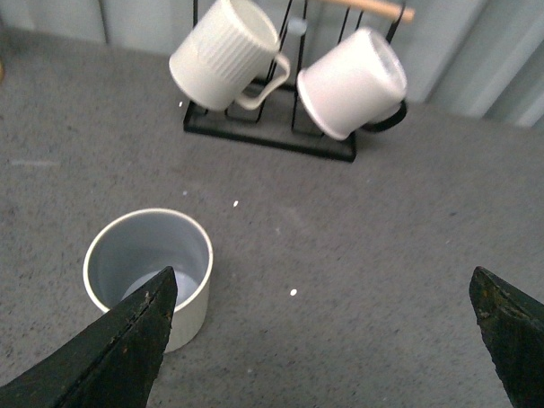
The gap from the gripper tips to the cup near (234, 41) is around 29.5 centimeters.
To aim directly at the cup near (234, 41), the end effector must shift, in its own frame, up.
